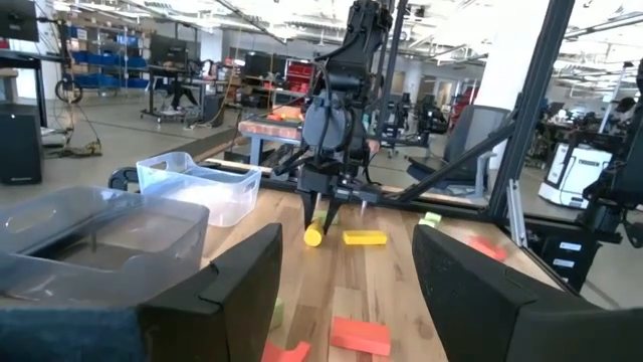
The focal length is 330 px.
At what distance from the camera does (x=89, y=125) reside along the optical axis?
4.345m

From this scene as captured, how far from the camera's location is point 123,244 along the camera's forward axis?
1.487ft

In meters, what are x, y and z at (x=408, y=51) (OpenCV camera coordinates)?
(1.147, -1.793, 4.398)

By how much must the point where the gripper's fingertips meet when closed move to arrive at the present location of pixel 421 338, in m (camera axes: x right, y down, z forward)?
(0.100, 0.154, 0.255)

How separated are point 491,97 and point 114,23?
5.203 m

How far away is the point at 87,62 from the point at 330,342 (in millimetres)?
5661

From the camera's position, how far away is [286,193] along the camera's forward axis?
754mm

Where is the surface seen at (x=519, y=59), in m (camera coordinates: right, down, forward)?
(2.121, -1.342, 3.486)

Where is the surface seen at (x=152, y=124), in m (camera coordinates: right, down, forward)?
(-2.660, -0.927, 5.016)

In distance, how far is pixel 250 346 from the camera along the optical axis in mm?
73

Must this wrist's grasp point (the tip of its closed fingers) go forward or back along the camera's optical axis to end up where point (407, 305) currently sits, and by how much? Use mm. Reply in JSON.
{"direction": "forward", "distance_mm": 310}

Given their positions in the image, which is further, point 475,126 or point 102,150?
point 102,150

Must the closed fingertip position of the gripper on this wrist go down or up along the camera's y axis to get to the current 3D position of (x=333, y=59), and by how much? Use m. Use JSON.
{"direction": "up", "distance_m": 0.216}

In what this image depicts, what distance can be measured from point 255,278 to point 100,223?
478 millimetres

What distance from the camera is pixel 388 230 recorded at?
63.7cm

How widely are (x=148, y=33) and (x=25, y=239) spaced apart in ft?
18.288

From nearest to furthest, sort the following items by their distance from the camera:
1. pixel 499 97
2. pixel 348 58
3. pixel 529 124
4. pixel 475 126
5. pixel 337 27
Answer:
pixel 348 58 < pixel 529 124 < pixel 475 126 < pixel 499 97 < pixel 337 27

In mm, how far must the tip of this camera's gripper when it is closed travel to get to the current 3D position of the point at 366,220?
566

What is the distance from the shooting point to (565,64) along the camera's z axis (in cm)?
416.2

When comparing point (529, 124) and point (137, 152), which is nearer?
point (529, 124)

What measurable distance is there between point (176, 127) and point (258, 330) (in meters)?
5.623

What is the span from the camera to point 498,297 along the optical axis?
0.213 ft

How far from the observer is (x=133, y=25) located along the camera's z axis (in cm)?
474.2

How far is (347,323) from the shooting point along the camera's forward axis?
1.149ft

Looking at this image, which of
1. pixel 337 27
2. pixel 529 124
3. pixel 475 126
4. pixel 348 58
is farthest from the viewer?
pixel 337 27

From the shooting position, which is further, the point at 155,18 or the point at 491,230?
the point at 155,18

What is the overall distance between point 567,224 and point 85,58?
5706 millimetres
